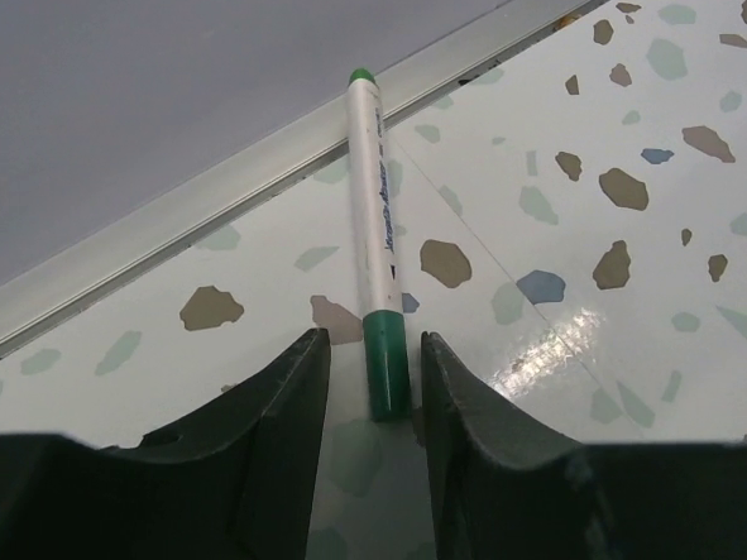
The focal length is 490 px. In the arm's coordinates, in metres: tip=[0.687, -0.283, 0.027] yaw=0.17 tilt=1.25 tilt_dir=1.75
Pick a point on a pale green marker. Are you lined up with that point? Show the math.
Pale green marker: at (383, 319)
Where the gripper would land, going straight down: (373, 341)
Offset right in the image ≈ 0.003 m
Offset up in the image ≈ 0.007 m
Image right, in the arm's axes = (cos(yaw), sin(yaw)) = (cos(0.17), sin(0.17)) = (0.986, 0.169)
Image up, in the arm's axes = (-sin(yaw), cos(yaw)) = (-0.169, 0.986)
Move = offset right * image right + offset up * image up = 0.003 * (0.986, 0.169) + 0.007 * (-0.169, 0.986) = (0.002, 0.007) m
Goal = tip + move = (0.687, -0.283) + (0.002, 0.007) = (0.689, -0.276) m
Distance to move = sqrt(0.002^2 + 0.007^2) = 0.007 m
Lined up (within 0.02 m)? 0.007 < 0.02, so yes
